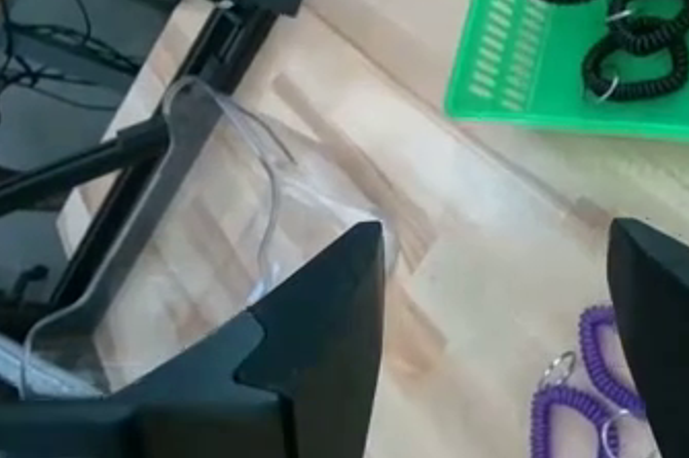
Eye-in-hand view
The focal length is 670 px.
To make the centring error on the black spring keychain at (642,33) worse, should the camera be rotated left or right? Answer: left
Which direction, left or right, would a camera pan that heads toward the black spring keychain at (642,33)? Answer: right
